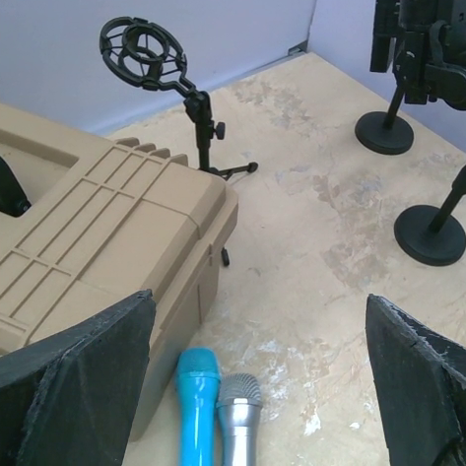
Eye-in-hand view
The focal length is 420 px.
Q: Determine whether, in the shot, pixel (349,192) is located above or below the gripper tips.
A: above
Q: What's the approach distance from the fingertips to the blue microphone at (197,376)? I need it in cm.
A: 10.1 centimeters
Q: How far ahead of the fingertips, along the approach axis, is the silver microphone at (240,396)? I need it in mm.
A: 83 millimeters
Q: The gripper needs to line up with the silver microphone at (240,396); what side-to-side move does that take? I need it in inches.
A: 1.4 inches left
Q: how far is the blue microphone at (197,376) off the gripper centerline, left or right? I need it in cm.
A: 8.1 centimeters left
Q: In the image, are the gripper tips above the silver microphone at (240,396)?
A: yes
